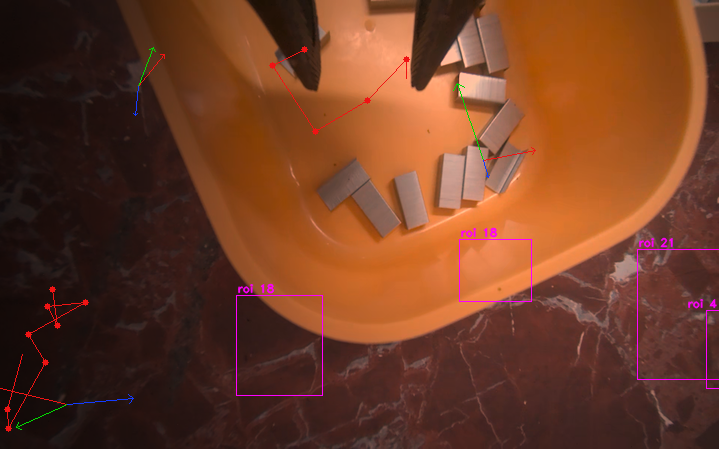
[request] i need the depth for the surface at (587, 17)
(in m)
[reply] 0.104m
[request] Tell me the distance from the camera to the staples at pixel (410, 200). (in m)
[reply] 0.134m
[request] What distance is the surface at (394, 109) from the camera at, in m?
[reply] 0.136m
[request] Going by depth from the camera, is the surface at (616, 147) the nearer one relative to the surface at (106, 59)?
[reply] yes
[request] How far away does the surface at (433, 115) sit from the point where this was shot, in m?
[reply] 0.137m
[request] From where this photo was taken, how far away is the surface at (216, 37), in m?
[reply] 0.114m
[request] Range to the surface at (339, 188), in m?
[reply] 0.132m
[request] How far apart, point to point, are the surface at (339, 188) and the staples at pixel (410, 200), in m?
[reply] 0.038m
